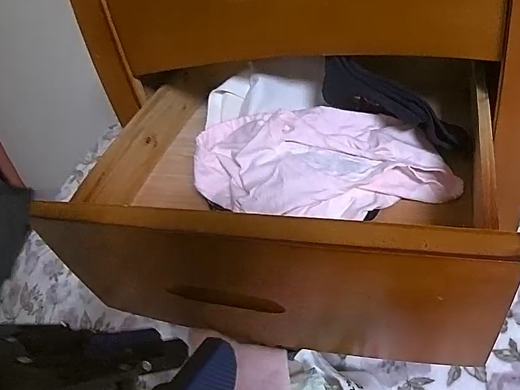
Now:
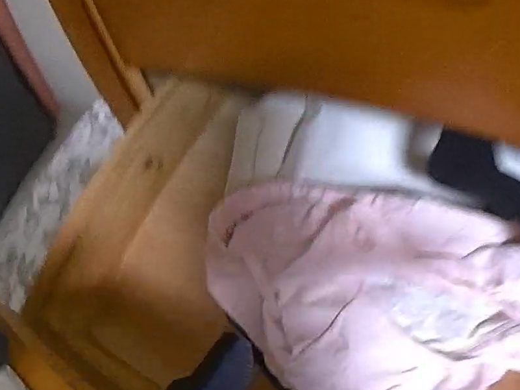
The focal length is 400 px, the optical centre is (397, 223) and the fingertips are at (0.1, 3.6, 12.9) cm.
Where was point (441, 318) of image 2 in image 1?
[341, 164]
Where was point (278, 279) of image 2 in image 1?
[239, 157]
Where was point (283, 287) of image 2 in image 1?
[243, 162]
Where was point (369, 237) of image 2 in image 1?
[290, 125]
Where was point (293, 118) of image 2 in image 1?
[243, 92]
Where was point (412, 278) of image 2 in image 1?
[320, 146]
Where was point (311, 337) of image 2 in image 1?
[261, 181]
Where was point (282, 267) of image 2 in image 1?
[241, 150]
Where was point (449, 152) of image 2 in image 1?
[331, 78]
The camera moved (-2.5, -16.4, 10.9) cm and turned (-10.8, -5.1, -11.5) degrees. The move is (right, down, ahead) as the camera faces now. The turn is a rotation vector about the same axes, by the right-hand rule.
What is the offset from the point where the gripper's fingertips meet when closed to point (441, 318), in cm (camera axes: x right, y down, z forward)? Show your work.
In image 1: (341, 164)
Lens distortion: small
Without the rotation = (341, 164) rotated by (10.8, 5.1, 11.5) degrees = (396, 78)
Parallax in y = 78 − 318 = -240 px
Pixels from centre = 78 − 223 = -145 px
Depth = (focal length × move down − pixels from centre × move ahead) ÷ parallax = (400 × (-16.4) − (-145) × 10.9) ÷ (-240) = (-6560 − (-1580.5)) ÷ (-240) = -4979.5 ÷ (-240) = 20.7 cm
Right of the camera ≈ 2.3 cm
Down from the camera ≈ 5.1 cm
From the fingertips = (right, down, depth) − fingertips = (2.3, 5.1, 20.7) − (0.1, 3.6, 12.9) = (2.2, 1.5, 7.8) cm
Would closing now pinch that exact spot? no
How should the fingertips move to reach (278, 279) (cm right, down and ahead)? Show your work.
In image 1: (239, 157)
Lens distortion: significant, but it mostly cancels in the depth
Without the rotation = (239, 157) rotated by (10.8, 5.1, 11.5) degrees = (295, 52)
Parallax in y = 52 − 279 = -227 px
Pixels from centre = 52 − 223 = -171 px
Depth = (focal length × move down − pixels from centre × move ahead) ÷ parallax = (400 × (-16.4) − (-171) × 10.9) ÷ (-227) = (-6560 − (-1863.9)) ÷ (-227) = -4696.1 ÷ (-227) = 20.7 cm
Right of the camera ≈ -6.5 cm
Down from the camera ≈ 3.0 cm
From the fingertips = (right, down, depth) − fingertips = (-6.5, 3.0, 20.7) − (0.1, 3.6, 12.9) = (-6.6, -0.6, 7.8) cm
Would closing now pinch that exact spot? no
